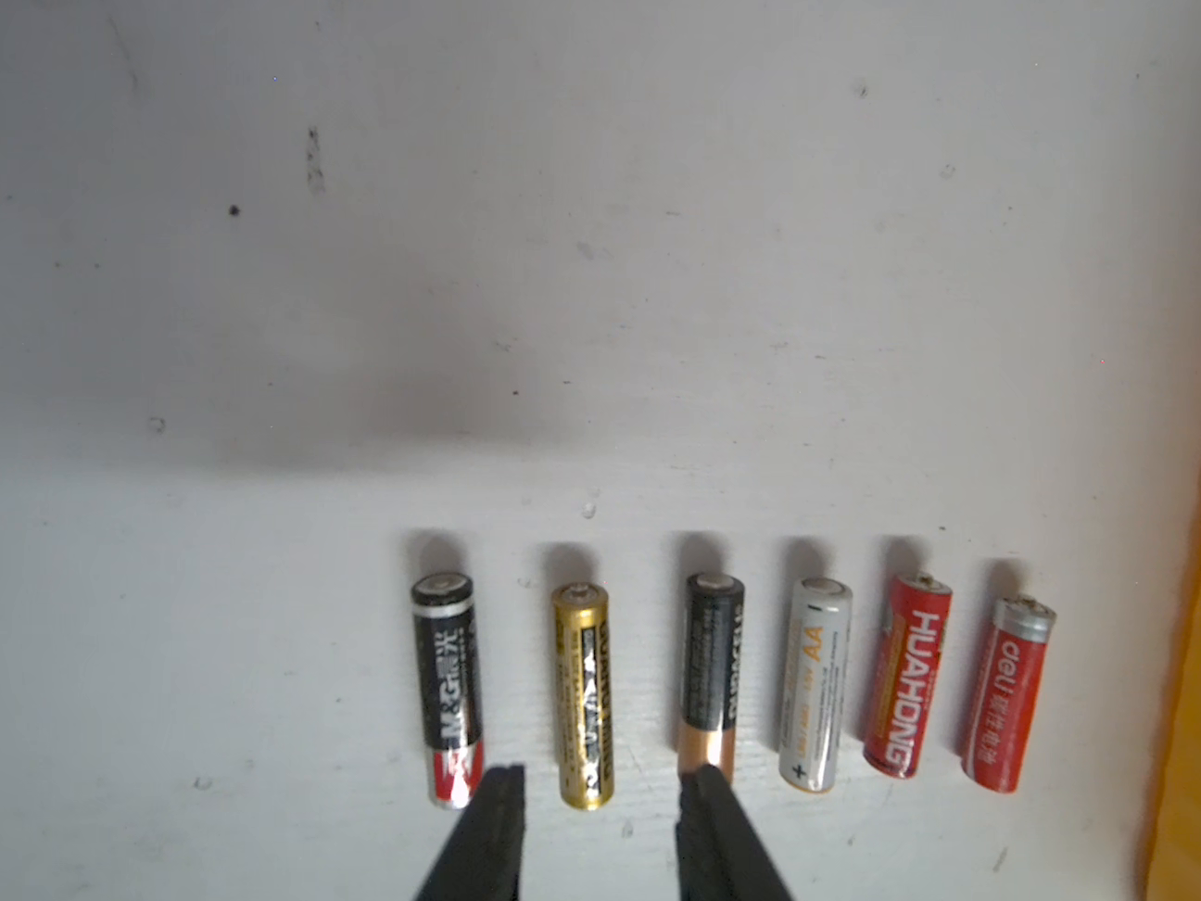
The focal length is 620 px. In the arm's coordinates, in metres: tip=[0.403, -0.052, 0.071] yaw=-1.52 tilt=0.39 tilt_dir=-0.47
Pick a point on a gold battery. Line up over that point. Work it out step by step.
Gold battery: pixel (585, 696)
Going straight down, the gripper lands at: (568, 654)
Offset right in the picture ~ 0.003 m
Offset up in the picture ~ -0.010 m
Picture right, in the arm's axes = (cos(yaw), sin(yaw)) = (cos(-1.52), sin(-1.52)) = (0.051, -0.999)
Picture up, in the arm's axes = (-sin(yaw), cos(yaw)) = (0.999, 0.051)
Move = offset right * picture right + offset up * picture up = 0.003 * (0.051, -0.999) + (-0.010) * (0.999, 0.051) = (-0.010, -0.004) m
Target = tip + move = (0.403, -0.052) + (-0.010, -0.004) = (0.393, -0.056) m
Distance to move = sqrt((-0.010)**2 + (-0.004)**2) = 0.011 m
Lined up before the move (within 0.02 m)? 0.011 < 0.02, so yes
